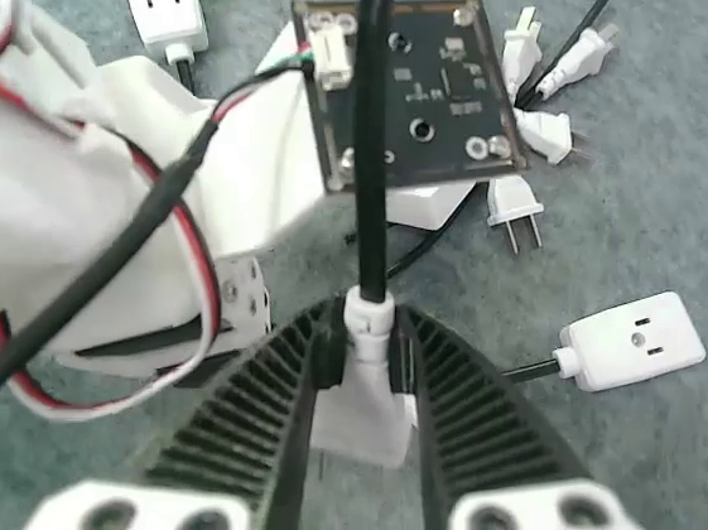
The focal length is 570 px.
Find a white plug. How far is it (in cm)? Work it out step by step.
Pixel: (643, 340)
Edge pixels: (559, 365), (691, 324)
Size in pixels = √((691 - 559)² + (365 - 324)²) = 138 px
Real size ≈ 5.6 cm
Depth = focal length · real size / size in pixels = 570 · 5.6 / 138 = 23.1 cm
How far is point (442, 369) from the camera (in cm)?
10.8
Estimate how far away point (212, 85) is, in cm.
27.9
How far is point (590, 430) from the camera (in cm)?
23.2
